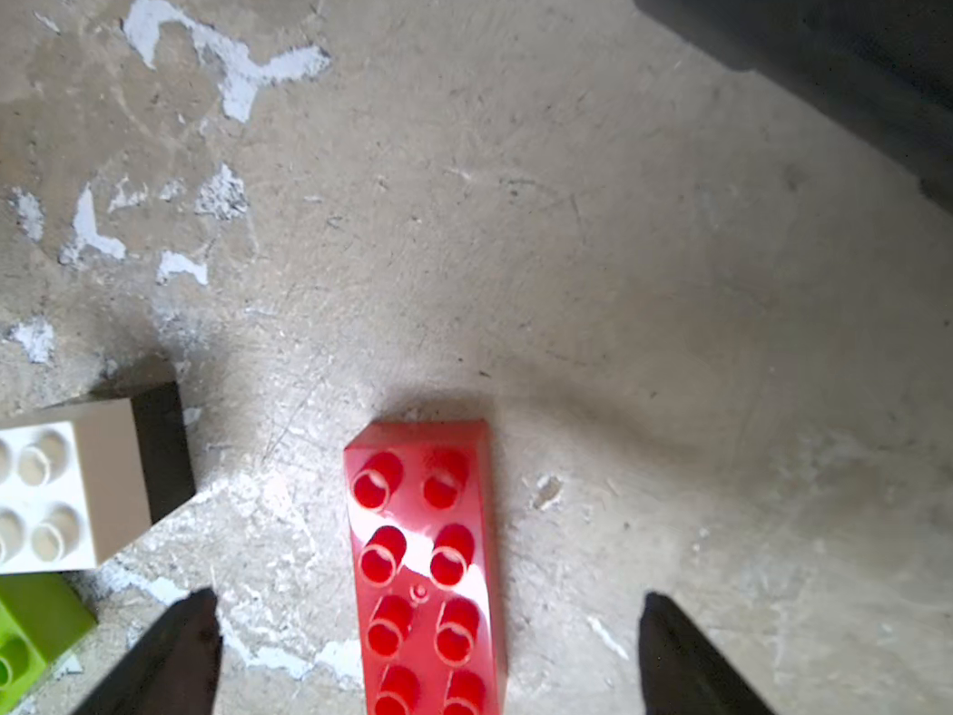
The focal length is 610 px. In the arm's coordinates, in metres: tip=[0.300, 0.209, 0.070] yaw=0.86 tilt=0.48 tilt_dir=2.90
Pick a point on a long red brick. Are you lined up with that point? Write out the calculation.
Long red brick: pixel (422, 578)
Spot straight below the gripper: (463, 520)
Error right in the picture ≈ -0.010 m
Error up in the picture ≈ -0.014 m
Picture right, in the arm's axes = (cos(yaw), sin(yaw)) = (cos(0.86), sin(0.86)) = (0.652, 0.758)
Picture up, in the arm's axes = (-sin(yaw), cos(yaw)) = (-0.758, 0.652)
Move = error right * picture right + error up * picture up = -0.010 * (0.652, 0.758) + (-0.014) * (-0.758, 0.652) = (0.004, -0.017) m
New position = tip + move = (0.300, 0.209) + (0.004, -0.017) = (0.304, 0.192) m
Length of the move = sqrt(0.004^2 + (-0.017)^2) = 0.017 m
Lined up (within 0.02 m)? 0.017 < 0.02, so yes
